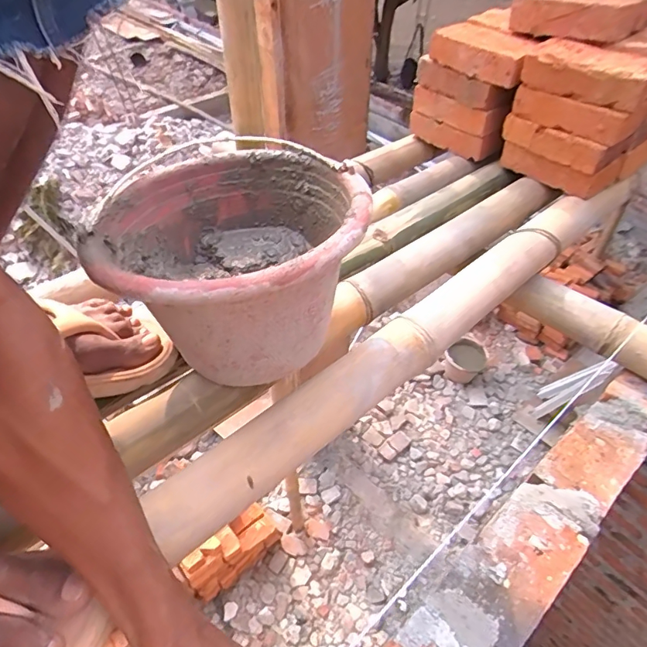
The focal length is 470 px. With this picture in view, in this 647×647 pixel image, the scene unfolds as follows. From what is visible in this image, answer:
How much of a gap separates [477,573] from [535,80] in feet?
2.054

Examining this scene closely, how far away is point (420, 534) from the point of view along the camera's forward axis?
2290 millimetres

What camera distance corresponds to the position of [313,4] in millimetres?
1074

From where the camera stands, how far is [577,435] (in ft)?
1.807

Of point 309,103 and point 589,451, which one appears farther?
point 309,103

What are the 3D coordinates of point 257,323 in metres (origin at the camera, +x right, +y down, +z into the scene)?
(-0.053, 0.000, 0.376)

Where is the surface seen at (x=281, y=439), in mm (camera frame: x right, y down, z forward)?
(-38, 105, 424)

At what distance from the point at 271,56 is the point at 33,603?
1.126 m

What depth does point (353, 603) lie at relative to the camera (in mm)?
2090

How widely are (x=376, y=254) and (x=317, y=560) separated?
1.967 meters

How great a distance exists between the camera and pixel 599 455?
53.3cm

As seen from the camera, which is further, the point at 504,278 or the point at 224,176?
the point at 504,278

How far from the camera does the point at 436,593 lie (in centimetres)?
43.2

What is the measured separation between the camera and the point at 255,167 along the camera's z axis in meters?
0.507

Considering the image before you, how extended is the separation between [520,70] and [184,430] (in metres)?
0.648

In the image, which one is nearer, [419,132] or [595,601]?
[419,132]

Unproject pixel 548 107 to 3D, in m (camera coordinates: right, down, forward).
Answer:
(0.316, -0.304, 0.665)

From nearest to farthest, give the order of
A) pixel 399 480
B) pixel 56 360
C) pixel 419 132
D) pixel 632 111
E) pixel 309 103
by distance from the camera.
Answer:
pixel 56 360 < pixel 632 111 < pixel 419 132 < pixel 309 103 < pixel 399 480

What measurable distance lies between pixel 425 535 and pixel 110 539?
2.276 m

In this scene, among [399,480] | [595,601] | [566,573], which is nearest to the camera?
[566,573]

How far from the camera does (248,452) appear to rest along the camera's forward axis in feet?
1.378

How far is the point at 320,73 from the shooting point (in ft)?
3.921

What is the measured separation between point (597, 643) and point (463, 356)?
152.1 centimetres
